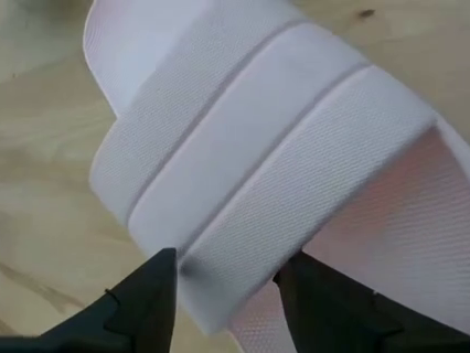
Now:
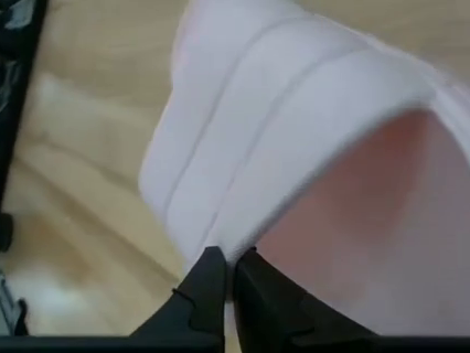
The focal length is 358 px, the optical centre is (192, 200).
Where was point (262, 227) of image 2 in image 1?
moved
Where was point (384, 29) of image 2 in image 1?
hidden
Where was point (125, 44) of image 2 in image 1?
[15, 136]
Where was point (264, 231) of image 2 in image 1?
moved
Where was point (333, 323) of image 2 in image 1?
on the gripper
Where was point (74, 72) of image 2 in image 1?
out of view
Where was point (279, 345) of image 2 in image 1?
on the gripper
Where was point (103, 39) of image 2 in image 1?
out of view
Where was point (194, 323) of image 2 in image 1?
on the gripper
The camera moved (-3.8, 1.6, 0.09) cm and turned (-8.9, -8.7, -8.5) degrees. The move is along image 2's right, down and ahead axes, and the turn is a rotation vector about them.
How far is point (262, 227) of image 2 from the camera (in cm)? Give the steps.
In image 1: it moved, so can't triangulate
Estimated depth ~ 9.7 cm
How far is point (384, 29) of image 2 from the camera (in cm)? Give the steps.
In image 1: hidden, so can't triangulate
Estimated depth ~ 16.5 cm
